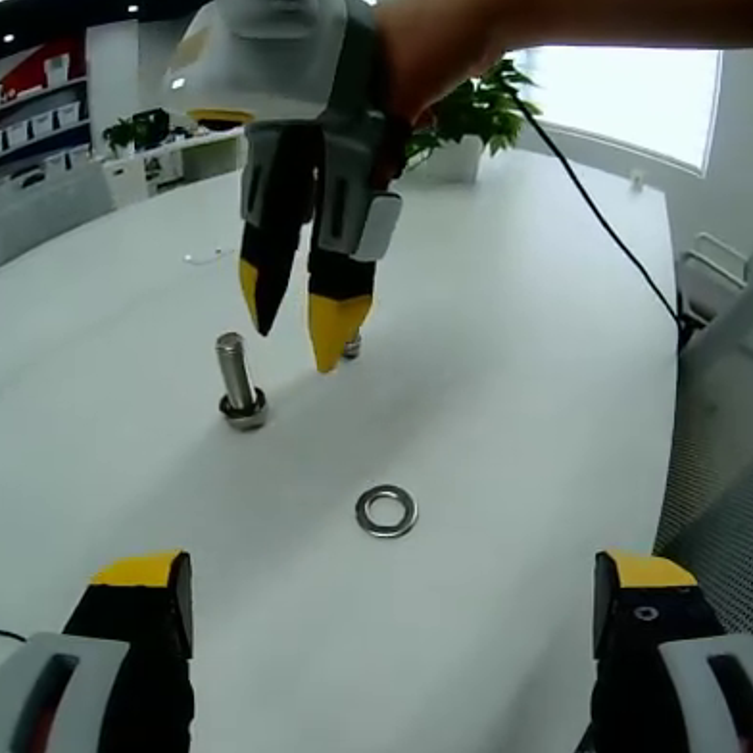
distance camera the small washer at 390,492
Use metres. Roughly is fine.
I'd say 0.24 metres.
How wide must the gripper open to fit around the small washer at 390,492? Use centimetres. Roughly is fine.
That'd be about 4 centimetres.
